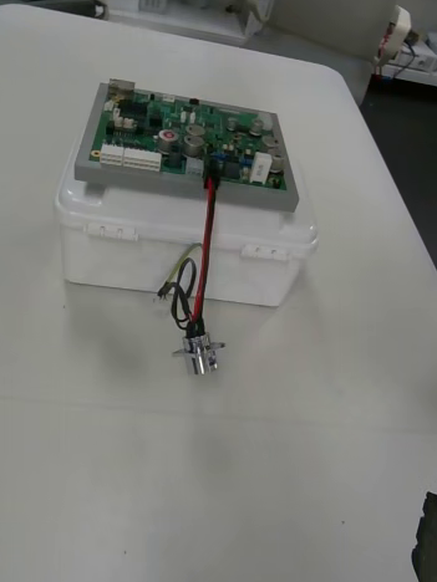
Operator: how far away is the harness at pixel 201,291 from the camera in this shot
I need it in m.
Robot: About 0.403m from the camera.
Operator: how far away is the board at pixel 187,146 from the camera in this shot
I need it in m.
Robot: About 0.430m from the camera.
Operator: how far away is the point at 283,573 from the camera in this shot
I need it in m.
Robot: About 0.358m from the camera.
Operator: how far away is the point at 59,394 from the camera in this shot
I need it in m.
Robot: About 0.420m from the camera.
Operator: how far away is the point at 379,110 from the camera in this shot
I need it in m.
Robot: About 2.699m from the camera.
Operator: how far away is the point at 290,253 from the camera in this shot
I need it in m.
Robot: About 0.466m from the camera.
